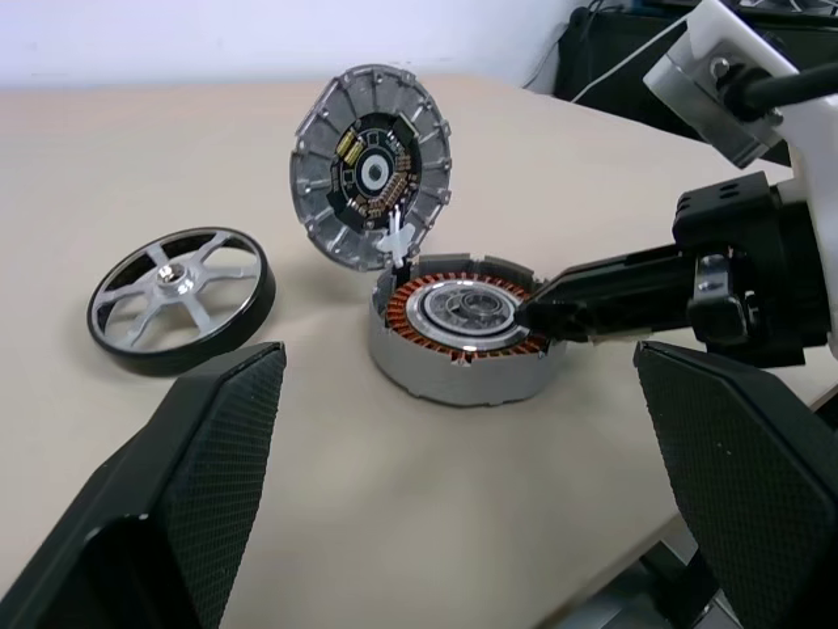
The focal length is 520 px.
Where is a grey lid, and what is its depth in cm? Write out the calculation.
Location: (371, 157)
Endpoints: (371, 66), (371, 269)
Span in the image = 269 - 66 = 203 px
Actual span: about 9.0 cm
Distance = focal length * actual span / span in the image = 520 * 9.0 / 203 = 23.1 cm
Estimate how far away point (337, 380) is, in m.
0.227
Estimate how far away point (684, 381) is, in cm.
8.5
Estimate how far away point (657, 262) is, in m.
0.176
